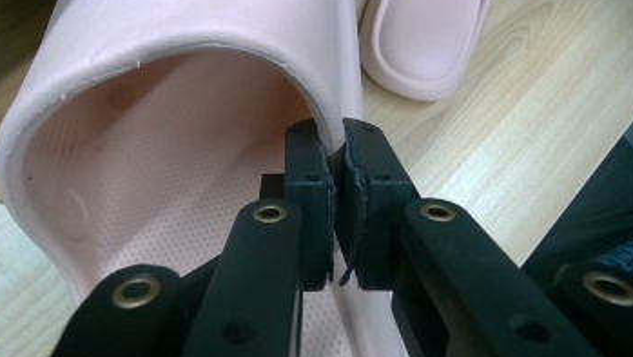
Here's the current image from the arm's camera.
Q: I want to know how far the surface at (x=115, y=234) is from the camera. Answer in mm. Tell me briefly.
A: The z-distance from the camera to the surface at (x=115, y=234) is 163 millimeters.
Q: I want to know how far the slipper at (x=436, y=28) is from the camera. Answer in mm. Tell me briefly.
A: The z-distance from the camera to the slipper at (x=436, y=28) is 300 millimeters.
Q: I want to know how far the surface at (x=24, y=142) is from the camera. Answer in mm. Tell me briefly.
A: The z-distance from the camera to the surface at (x=24, y=142) is 93 millimeters.
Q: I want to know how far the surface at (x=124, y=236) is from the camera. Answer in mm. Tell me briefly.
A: The z-distance from the camera to the surface at (x=124, y=236) is 164 millimeters.
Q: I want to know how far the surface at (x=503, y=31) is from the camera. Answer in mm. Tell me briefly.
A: The z-distance from the camera to the surface at (x=503, y=31) is 342 millimeters.
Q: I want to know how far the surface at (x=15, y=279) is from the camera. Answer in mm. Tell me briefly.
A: The z-distance from the camera to the surface at (x=15, y=279) is 257 millimeters.
